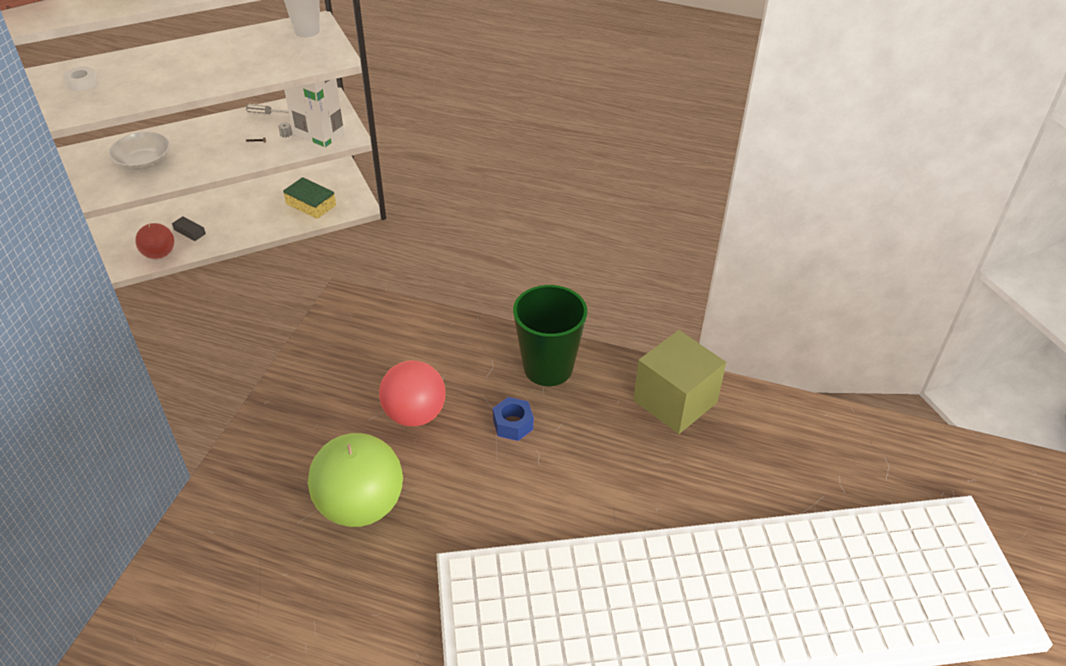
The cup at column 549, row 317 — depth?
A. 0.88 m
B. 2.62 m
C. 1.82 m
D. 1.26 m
A
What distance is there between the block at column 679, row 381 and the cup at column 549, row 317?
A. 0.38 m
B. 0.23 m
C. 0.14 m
C
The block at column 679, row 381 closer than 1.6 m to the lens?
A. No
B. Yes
B
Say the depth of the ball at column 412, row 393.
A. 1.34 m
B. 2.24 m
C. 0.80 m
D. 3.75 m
C
